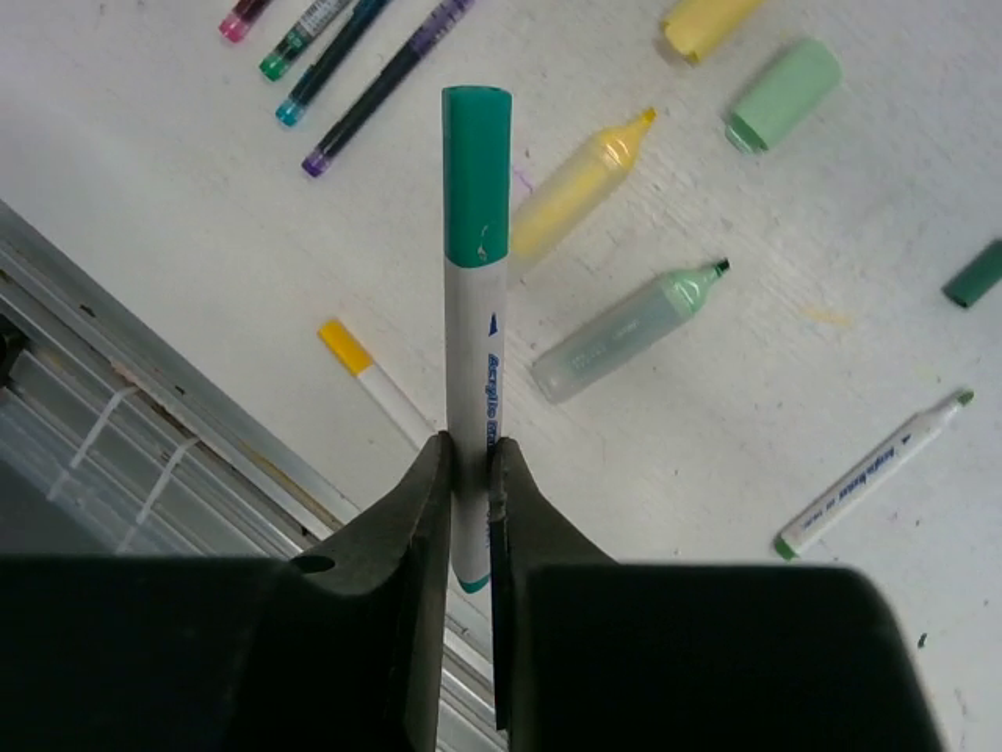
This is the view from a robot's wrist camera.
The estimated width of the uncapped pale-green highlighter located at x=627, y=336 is 2.6 centimeters.
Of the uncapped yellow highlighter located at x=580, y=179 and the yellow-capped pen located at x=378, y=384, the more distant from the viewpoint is the yellow-capped pen.
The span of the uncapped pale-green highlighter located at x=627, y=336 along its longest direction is 10.4 centimeters.
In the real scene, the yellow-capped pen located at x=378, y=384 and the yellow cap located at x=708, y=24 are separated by 21.8 centimeters, point to point.
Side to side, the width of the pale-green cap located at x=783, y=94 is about 2.6 centimeters.
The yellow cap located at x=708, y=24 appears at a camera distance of 24.5 centimeters.
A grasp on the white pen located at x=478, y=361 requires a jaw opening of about 1.2 centimeters.
